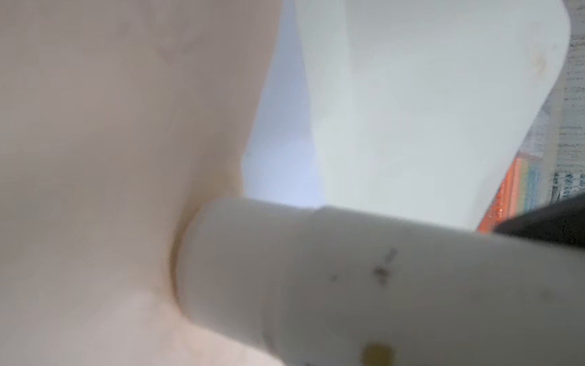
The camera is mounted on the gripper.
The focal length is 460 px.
Input: Is the surface at (137, 303) nearer the camera than the surface at (338, 140), or is it the reverse?
Output: surface at (137, 303)
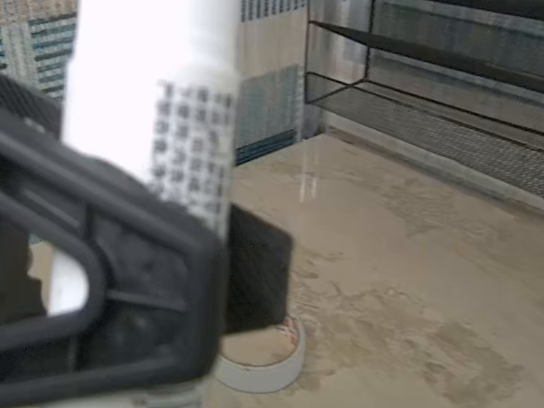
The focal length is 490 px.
Input: Is the surface at (333, 53) nearer the camera than the surface at (474, 12), or is it the reverse?
Output: surface at (474, 12)
